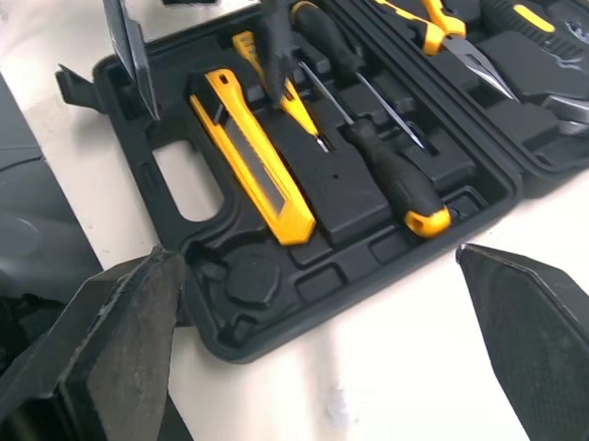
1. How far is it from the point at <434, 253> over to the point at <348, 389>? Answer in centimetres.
About 8.1 cm, straight-line.
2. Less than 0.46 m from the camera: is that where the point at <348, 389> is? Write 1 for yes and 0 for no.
1
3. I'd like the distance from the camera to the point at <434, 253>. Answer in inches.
Close to 7.9 in.
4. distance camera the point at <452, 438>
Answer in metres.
About 0.184 m from the camera.
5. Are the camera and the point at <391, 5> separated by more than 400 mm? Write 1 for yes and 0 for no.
0
